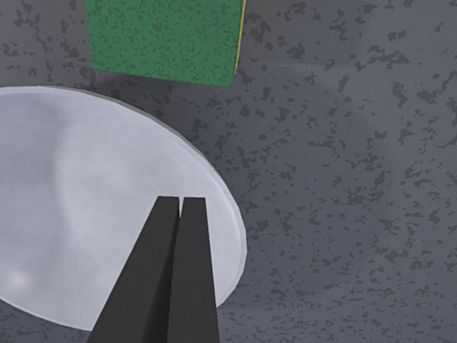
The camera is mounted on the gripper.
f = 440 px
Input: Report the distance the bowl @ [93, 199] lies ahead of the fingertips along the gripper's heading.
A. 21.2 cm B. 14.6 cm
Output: B
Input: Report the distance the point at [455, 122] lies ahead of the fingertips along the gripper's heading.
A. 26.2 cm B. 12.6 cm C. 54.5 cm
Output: B
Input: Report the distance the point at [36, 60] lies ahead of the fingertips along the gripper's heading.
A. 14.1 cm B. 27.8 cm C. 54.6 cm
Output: A
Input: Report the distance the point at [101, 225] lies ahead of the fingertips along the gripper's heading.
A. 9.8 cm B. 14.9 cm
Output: B
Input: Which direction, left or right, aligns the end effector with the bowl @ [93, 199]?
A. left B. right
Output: A
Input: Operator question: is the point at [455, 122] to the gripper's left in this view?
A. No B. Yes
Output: A
